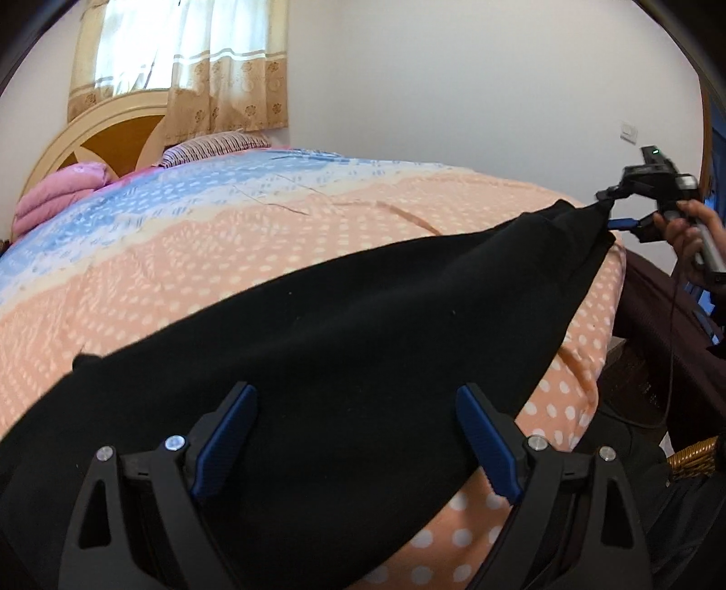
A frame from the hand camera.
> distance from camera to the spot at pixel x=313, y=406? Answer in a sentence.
It's about 4.6 in away.
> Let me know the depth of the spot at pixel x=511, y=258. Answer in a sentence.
The depth is 7.6 in.
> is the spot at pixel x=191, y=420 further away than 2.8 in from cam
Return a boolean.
true
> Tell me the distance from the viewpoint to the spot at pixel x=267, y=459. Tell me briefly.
Estimated at 3.8 in.
